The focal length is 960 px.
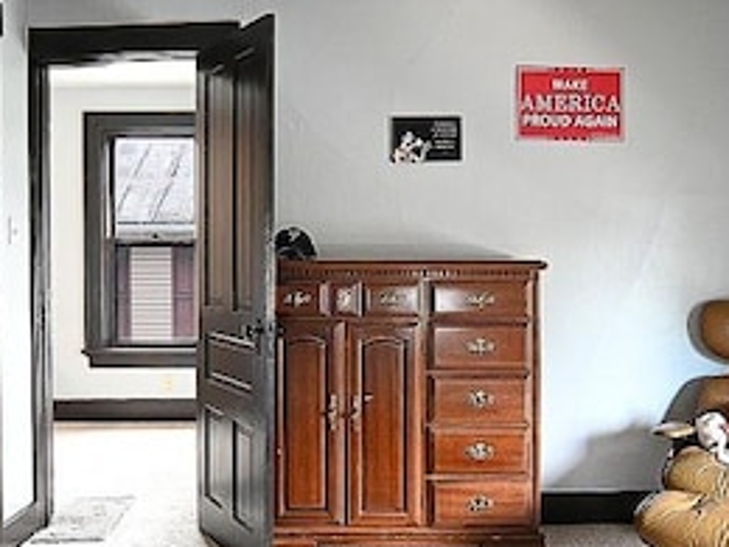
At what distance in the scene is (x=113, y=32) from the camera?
421cm

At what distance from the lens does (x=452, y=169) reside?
4.24 metres

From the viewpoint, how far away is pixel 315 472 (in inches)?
149

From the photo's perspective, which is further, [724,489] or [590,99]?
[590,99]

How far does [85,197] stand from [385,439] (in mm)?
3958

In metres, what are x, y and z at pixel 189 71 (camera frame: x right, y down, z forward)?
(-1.17, -1.35, 6.36)

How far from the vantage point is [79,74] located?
6520 millimetres

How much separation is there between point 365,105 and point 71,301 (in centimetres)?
355

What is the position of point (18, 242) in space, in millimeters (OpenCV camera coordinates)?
(-1483, -134, 4110)

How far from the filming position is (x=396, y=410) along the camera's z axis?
3.78 m

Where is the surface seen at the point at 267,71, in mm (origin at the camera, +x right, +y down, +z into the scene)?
(-345, -723, 3410)

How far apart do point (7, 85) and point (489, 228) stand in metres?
2.14

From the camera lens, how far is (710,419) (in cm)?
363

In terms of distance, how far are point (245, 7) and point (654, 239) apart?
82.3 inches

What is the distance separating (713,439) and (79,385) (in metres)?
4.72

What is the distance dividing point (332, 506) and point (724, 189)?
2.21 m

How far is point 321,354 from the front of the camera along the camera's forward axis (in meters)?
3.79

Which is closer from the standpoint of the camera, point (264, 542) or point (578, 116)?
point (264, 542)

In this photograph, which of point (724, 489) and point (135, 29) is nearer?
point (724, 489)

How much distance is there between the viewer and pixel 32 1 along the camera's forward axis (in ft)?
14.0

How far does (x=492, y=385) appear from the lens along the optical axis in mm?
3769
